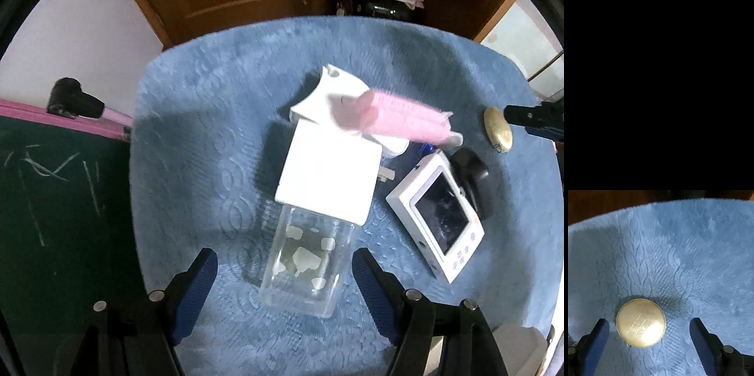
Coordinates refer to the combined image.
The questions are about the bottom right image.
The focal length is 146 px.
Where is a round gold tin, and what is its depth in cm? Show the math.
Pixel: (641, 323)
Opposite edges: (634, 299), (647, 347)
Size in the image = sqrt((647 - 634)^2 + (347 - 299)^2) = 50 px
True size: about 5.3 cm
Depth = focal length * true size / size in the image = 146 * 5.3 / 50 = 15.5 cm
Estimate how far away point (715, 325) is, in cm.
15.0
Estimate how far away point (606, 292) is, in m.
0.171
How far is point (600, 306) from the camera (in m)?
0.169
